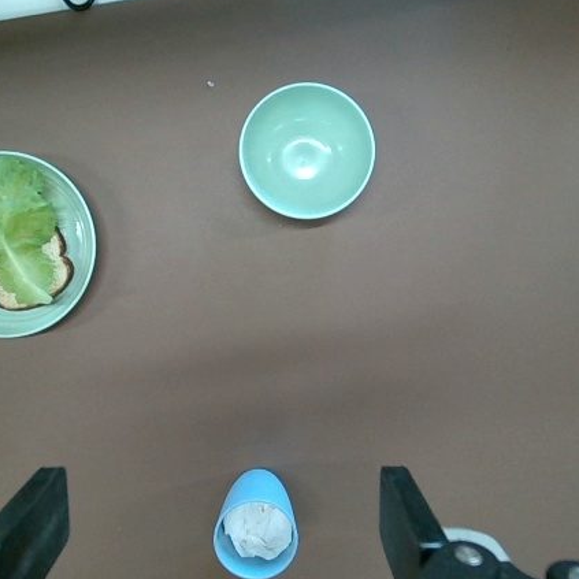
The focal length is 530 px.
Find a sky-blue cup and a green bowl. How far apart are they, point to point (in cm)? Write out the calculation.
Sky-blue cup: at (256, 485), depth ≈ 53.8 cm
Green bowl: at (307, 145), depth ≈ 56.4 cm
Difference in the image plane ≈ 35.6 cm
Depth difference = 56.4 - 53.8 = 2.6 cm
Straight-line distance = sqrt(difference in the image plane^2 + depth difference^2) = sqrt(35.6^2 + 2.6^2) = 35.7 cm
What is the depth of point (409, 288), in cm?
58.2
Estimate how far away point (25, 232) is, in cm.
55.7
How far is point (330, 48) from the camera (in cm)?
57.5
